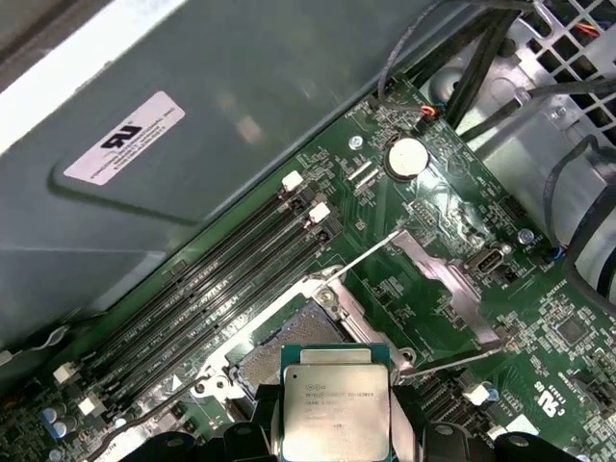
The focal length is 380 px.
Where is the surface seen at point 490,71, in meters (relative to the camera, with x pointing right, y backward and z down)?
(0.107, -0.219, -0.096)

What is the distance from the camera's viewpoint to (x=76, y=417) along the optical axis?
201mm

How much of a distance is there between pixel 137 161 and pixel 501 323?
186mm

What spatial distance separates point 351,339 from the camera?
0.632ft

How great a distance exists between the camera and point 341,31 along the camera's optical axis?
0.126m

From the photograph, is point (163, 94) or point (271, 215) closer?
point (163, 94)

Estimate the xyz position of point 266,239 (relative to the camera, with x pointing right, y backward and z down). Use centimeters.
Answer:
(-2.1, -19.9, 0.1)

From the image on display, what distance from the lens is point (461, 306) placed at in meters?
0.147

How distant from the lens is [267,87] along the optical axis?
12.2 centimetres

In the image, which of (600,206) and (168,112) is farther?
(600,206)

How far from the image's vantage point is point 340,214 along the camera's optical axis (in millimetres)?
201

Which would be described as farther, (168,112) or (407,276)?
(407,276)

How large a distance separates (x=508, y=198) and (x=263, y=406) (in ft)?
0.507

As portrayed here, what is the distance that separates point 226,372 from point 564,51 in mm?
237

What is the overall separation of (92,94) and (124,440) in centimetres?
19.3

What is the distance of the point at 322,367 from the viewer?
0.153 m

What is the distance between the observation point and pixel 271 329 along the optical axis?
0.198 metres

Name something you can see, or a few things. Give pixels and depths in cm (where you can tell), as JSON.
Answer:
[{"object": "grey case wall", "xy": [192, 145], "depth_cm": 12.1}, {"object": "cpu cover", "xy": [444, 279], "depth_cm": 14.6}, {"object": "thin lever wire", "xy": [365, 254]}]
